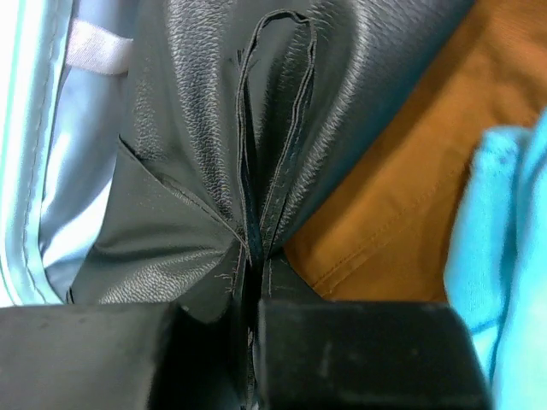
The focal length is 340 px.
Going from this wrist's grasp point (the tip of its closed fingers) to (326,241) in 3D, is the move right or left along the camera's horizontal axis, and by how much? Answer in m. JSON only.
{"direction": "right", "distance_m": 0.031}

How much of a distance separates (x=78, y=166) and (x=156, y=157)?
9.4cm

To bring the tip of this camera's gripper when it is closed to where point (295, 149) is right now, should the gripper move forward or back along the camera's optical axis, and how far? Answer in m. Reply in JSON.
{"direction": "back", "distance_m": 0.038}

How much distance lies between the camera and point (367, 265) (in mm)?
157

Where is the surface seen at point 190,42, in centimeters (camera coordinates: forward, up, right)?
(11.7, 5.7, -3.0)

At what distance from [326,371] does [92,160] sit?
0.713 ft

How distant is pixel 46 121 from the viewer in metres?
0.176

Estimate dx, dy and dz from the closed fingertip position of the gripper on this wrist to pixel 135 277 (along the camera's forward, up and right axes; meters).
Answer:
(0.013, -0.017, -0.062)

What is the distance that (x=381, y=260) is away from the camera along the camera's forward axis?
15.4 centimetres

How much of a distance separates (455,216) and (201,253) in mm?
109

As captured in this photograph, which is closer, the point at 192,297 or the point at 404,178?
the point at 192,297

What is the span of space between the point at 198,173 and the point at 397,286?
0.101m

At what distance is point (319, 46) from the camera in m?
0.102

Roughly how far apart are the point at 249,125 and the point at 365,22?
46 millimetres

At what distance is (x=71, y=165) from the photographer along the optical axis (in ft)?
0.647

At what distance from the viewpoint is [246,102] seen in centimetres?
10.7

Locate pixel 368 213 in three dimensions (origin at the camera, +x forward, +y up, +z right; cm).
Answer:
(15.4, -0.4, 4.2)

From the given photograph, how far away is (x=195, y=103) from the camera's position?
11.9 cm

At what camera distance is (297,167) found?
113 mm

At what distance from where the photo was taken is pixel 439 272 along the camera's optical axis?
0.144 metres

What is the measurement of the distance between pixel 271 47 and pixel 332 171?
0.045 metres

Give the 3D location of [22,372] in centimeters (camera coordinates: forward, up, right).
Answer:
(3.0, -1.5, -2.3)

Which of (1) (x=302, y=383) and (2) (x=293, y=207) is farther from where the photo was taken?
(2) (x=293, y=207)

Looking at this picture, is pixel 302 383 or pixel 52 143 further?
pixel 52 143

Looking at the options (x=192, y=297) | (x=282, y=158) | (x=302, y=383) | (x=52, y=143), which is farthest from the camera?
(x=52, y=143)

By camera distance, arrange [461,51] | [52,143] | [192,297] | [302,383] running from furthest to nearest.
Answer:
[52,143] → [461,51] → [192,297] → [302,383]

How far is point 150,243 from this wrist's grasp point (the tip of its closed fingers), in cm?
5.3
